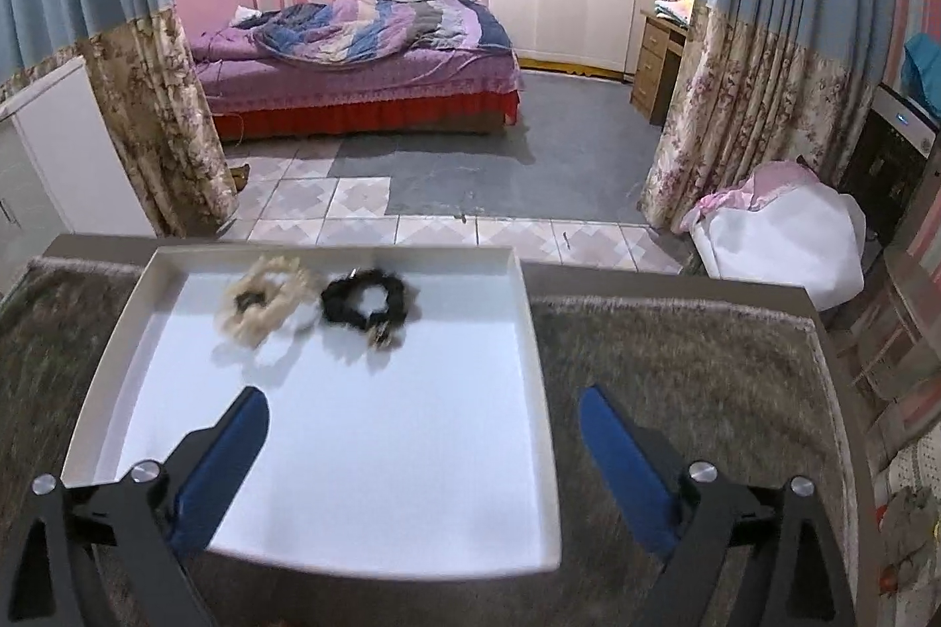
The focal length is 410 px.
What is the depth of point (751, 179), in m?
1.01
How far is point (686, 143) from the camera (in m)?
1.21
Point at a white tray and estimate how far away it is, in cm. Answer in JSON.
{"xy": [407, 462], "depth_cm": 23.9}
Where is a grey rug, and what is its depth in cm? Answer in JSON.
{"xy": [735, 385], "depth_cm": 25.8}
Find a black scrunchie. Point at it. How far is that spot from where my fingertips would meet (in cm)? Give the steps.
Where the fingertips would meet: at (425, 383), depth ~ 12.9 cm
Black scrunchie: at (345, 289), depth ~ 31.8 cm
Ahead = object depth - fingertip depth = 31.8 - 12.9 = 18.9 cm
Right of the fingertips ~ -6.1 cm
Down from the fingertips ~ -2.3 cm
Distance = sqrt(ahead**2 + right**2 + down**2) = sqrt(18.9**2 + (-6.1)**2 + (-2.3)**2) = 20.0 cm
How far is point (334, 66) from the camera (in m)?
1.78
